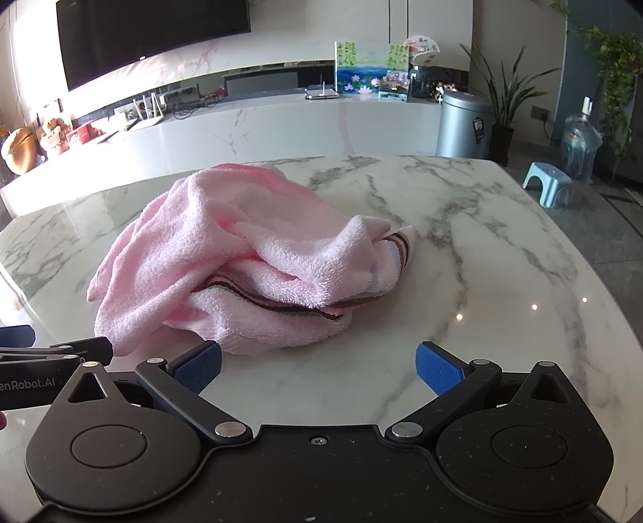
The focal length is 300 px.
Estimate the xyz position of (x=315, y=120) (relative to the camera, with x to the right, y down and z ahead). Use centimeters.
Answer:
(-2.1, -71.2, 129.6)

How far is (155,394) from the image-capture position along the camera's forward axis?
6.8 cm

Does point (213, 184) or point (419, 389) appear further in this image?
point (213, 184)

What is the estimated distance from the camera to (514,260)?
0.914ft

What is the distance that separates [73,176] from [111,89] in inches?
23.14

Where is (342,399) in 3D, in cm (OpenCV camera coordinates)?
(1.5, 8.5, 18.7)

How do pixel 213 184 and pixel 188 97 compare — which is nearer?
pixel 213 184

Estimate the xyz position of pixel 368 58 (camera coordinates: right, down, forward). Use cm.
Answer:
(24.9, -109.4, 125.2)

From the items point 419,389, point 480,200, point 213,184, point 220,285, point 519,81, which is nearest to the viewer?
point 419,389

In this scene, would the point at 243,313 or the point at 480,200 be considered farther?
the point at 480,200

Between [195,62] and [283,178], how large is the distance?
150.1 centimetres

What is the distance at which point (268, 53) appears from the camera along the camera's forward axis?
1242 mm

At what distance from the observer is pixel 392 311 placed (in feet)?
0.790

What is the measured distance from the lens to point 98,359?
5.54 inches

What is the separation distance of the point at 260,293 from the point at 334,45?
155.4cm

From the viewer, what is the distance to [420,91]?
1292mm

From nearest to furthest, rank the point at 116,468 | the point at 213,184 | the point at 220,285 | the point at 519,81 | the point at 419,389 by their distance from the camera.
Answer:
the point at 116,468 < the point at 419,389 < the point at 220,285 < the point at 213,184 < the point at 519,81

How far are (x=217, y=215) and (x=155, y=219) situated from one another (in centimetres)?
7.5

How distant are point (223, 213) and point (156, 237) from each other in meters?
0.067

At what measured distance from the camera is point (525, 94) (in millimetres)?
1067

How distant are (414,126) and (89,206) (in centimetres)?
138.6

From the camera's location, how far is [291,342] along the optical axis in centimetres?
20.9

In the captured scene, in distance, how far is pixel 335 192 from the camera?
385 millimetres
